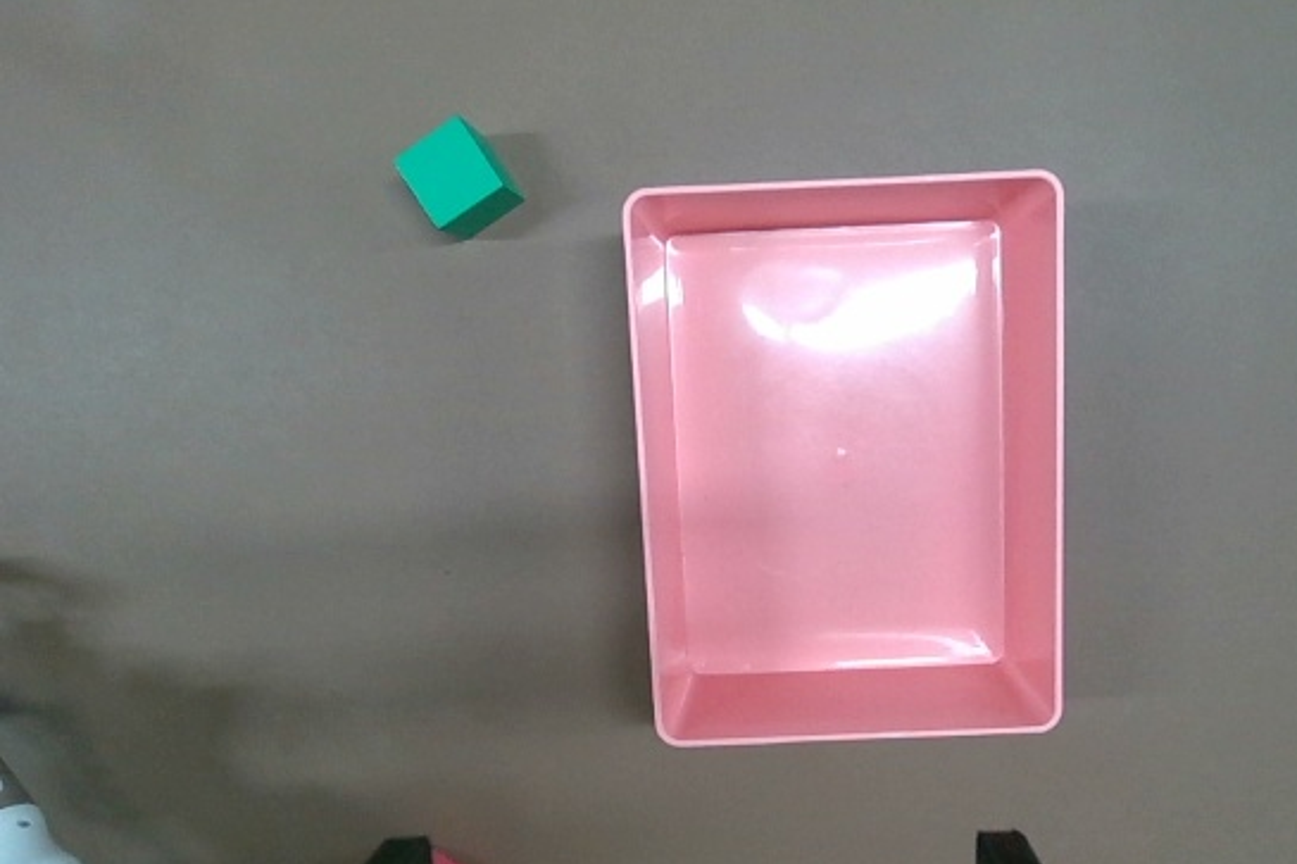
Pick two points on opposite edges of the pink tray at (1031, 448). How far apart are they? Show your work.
Physical size: about 24.8 cm
Opposite edges: (638, 468), (1061, 451)
Size in pixels = sqrt((1061 - 638)^2 + (468 - 451)^2) = 423 px
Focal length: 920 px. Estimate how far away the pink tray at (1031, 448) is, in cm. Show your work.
Distance = focal length * physical size / size in pixels = 920 * 24.8 / 423 = 53.9 cm
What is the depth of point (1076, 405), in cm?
61.5
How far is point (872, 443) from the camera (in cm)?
62.2
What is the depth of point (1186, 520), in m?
0.626
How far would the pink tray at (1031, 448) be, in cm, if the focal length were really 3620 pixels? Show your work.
Distance = focal length * physical size / size in pixels = 3620 * 24.8 / 423 = 212.2 cm
